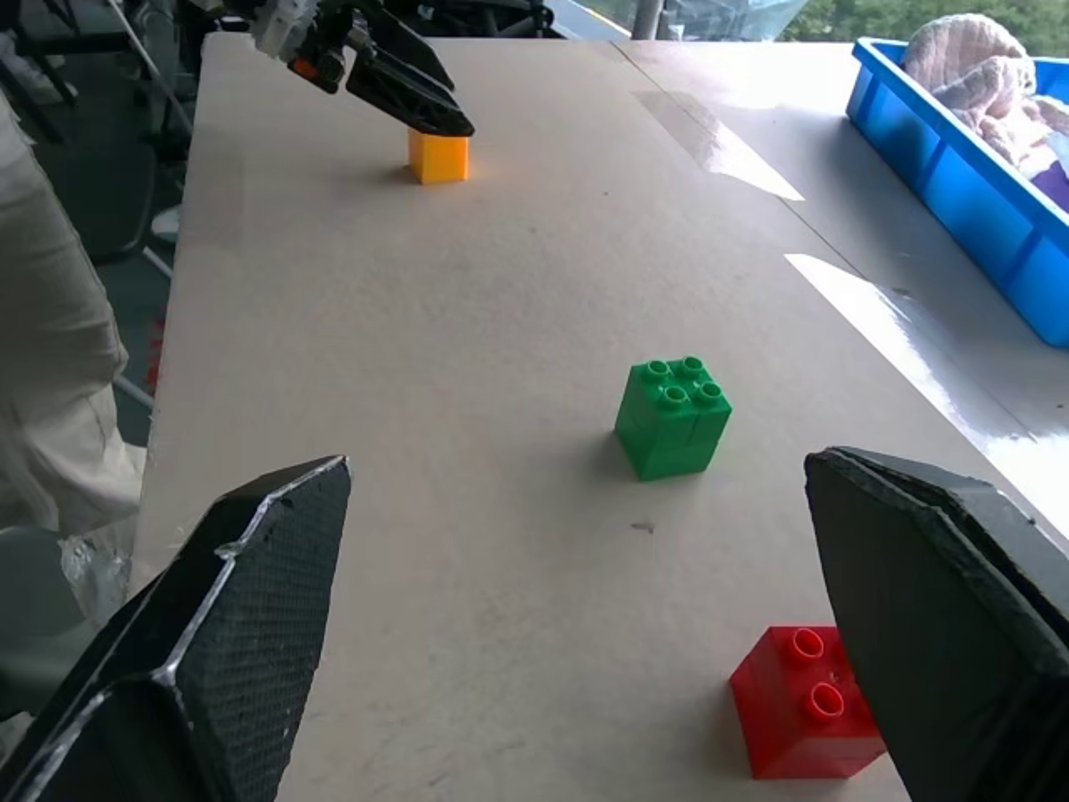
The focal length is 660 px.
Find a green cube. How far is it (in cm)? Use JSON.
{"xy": [673, 416], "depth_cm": 24.0}
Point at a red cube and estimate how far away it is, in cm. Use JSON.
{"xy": [804, 710], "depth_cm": 16.8}
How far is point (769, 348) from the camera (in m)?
0.326
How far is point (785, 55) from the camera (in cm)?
66.3
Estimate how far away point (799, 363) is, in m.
0.319
